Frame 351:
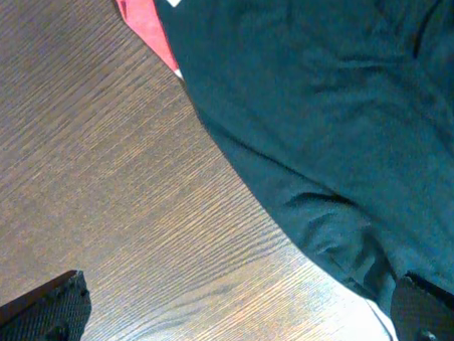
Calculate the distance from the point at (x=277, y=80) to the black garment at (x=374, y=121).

8.1 centimetres

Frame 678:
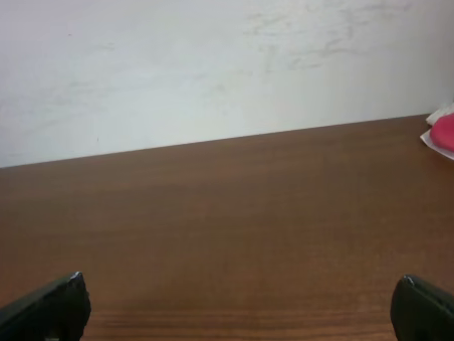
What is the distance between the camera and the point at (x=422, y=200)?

37.4 centimetres

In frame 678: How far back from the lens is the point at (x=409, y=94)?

57.1 centimetres

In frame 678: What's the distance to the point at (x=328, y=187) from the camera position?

43.3 centimetres

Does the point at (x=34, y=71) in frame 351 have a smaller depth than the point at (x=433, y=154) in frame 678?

yes

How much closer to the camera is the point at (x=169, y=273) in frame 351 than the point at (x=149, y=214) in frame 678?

18.7 centimetres

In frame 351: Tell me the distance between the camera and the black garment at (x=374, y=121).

24.2 centimetres

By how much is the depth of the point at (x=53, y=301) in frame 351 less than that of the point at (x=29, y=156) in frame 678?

63.1 centimetres

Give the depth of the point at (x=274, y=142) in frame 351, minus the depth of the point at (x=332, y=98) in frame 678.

-34.4 centimetres

